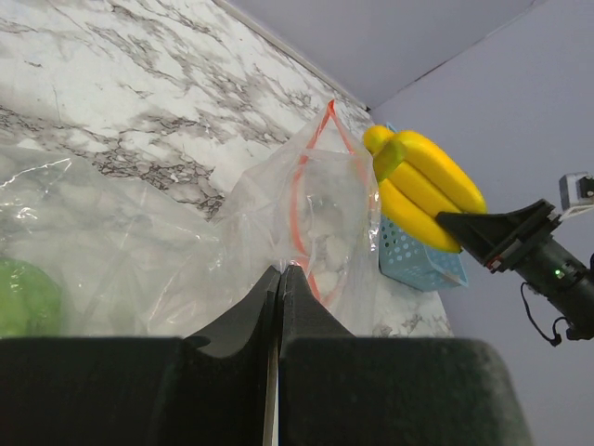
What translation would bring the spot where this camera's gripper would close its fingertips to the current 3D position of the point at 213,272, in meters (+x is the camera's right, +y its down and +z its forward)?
(-0.066, 0.019, 0.154)

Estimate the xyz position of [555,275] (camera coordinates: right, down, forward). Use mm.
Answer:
(287, 53, 405)

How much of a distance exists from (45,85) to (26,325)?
0.573 ft

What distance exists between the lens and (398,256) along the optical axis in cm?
58.1

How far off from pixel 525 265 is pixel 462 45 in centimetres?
62.5

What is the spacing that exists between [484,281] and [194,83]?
0.697 metres

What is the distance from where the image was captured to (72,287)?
226 mm

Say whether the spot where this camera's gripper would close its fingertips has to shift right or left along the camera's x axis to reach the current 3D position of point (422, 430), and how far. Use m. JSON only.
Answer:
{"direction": "right", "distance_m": 0.017}

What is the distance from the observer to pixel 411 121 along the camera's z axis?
909 millimetres

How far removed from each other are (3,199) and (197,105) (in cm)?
22.2

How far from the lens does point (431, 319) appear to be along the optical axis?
2.301ft

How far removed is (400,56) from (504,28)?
235 millimetres

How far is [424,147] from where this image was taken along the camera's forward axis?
43.3 cm

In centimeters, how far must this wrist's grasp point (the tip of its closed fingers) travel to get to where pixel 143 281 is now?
15.8

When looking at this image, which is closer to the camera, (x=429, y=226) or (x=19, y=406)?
(x=19, y=406)

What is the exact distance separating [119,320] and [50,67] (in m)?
0.197

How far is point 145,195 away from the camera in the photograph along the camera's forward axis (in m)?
0.295

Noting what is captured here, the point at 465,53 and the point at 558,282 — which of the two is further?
the point at 465,53

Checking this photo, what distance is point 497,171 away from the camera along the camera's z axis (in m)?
0.784

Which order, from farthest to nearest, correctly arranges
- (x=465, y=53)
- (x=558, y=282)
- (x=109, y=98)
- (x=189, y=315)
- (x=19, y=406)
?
(x=465, y=53) > (x=558, y=282) > (x=109, y=98) > (x=189, y=315) > (x=19, y=406)

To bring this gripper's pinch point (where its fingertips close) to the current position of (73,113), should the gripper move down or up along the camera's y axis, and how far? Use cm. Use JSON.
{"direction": "up", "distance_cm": 10.5}

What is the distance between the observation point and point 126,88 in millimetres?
323

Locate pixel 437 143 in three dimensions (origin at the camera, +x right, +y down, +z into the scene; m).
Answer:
(0.328, -0.201, 0.866)

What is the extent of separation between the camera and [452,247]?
0.476 m

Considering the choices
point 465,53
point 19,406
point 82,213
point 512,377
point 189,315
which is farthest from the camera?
point 465,53

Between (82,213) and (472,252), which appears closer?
(82,213)

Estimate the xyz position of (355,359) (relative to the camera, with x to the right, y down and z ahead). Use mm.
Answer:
(5, 12, 32)
